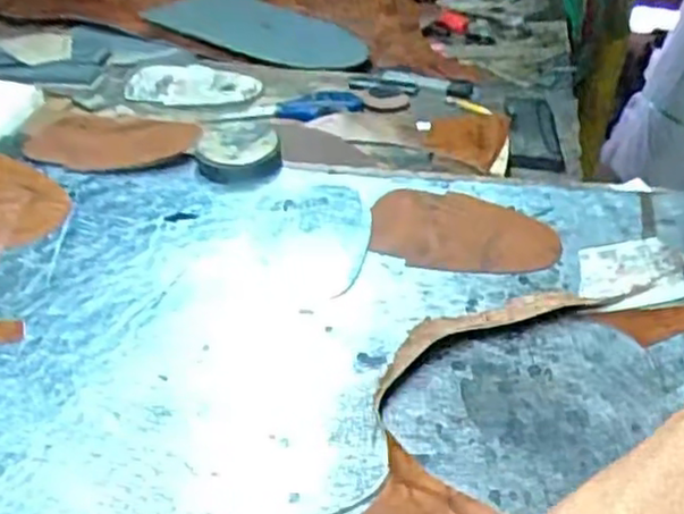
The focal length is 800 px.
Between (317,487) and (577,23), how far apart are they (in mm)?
1043

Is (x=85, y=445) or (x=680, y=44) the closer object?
(x=85, y=445)

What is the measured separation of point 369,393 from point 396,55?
0.62 m

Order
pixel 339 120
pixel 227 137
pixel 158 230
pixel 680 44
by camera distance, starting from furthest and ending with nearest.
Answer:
1. pixel 680 44
2. pixel 339 120
3. pixel 227 137
4. pixel 158 230

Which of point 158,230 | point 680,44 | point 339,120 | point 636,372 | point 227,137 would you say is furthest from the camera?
point 680,44

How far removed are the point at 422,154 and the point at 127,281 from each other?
326 millimetres

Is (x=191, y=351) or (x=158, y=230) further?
(x=158, y=230)

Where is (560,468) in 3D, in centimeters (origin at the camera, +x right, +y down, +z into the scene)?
(13.1, 12.7, 47.2)

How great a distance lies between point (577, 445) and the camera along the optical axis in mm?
484

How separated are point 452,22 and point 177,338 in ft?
2.52

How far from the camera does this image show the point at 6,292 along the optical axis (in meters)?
0.62

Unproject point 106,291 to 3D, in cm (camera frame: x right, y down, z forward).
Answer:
(-17.8, 2.6, 62.1)

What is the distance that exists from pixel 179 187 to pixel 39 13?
510mm

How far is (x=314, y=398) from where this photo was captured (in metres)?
0.53

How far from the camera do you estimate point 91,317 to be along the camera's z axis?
0.60 meters

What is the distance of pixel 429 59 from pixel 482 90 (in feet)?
0.39

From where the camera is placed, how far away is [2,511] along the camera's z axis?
18.15 inches

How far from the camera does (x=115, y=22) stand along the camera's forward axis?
3.434 ft

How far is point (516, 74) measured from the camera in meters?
1.02

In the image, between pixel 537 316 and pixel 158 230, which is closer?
pixel 537 316

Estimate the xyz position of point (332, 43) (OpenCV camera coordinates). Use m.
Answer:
(-0.011, -0.272, 1.023)

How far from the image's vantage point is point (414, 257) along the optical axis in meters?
0.64

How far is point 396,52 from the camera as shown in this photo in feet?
3.40
